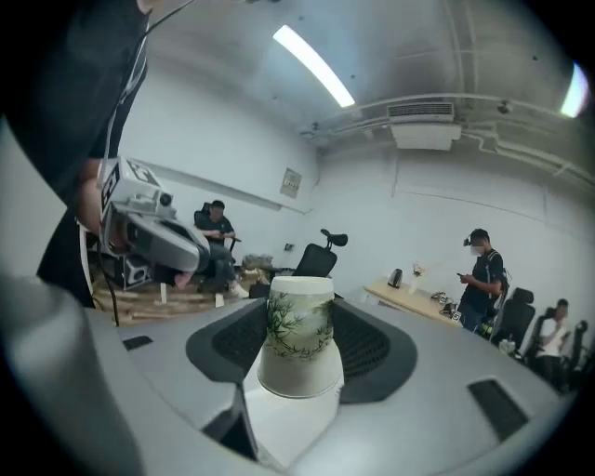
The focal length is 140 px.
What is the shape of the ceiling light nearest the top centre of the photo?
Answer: It is a long, narrow strip that appears slightly curved.
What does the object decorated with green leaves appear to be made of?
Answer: It appears to be made of paper.
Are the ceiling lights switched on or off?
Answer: The ceiling lights are switched on.
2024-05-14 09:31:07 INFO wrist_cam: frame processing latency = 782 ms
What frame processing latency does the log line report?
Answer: The log line reports a frame processing latency of 782 ms.
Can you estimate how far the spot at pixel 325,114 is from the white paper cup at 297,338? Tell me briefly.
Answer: 3.14m or so.
